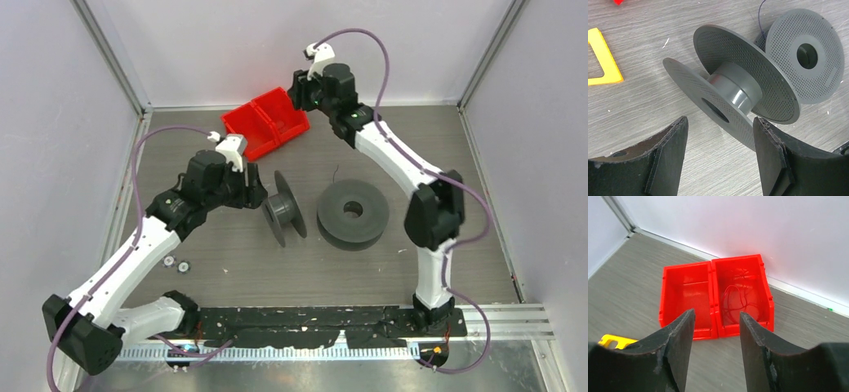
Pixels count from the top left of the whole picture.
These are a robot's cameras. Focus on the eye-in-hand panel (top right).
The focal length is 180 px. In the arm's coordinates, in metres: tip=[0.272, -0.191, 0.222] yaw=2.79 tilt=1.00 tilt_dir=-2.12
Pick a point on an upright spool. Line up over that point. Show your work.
Upright spool: at (735, 84)
Spot straight below the gripper: (693, 117)
Offset right in the image: about 0.038 m
Offset up in the image: about 0.045 m
Image right, in the arm's axes = (cos(yaw), sin(yaw)) = (cos(2.79), sin(2.79)) = (-0.939, 0.344)
Image up, in the arm's axes = (-sin(yaw), cos(yaw)) = (-0.344, -0.939)
Move = offset right * image right + offset up * image up = 0.038 * (-0.939, 0.344) + 0.045 * (-0.344, -0.939) = (-0.051, -0.029) m
Target = tip + move = (0.272, -0.191) + (-0.051, -0.029) = (0.221, -0.220) m
Distance to move = sqrt((-0.051)^2 + (-0.029)^2) = 0.059 m
Lined up before the move (within 0.02 m)? 0.059 >= 0.02, so no
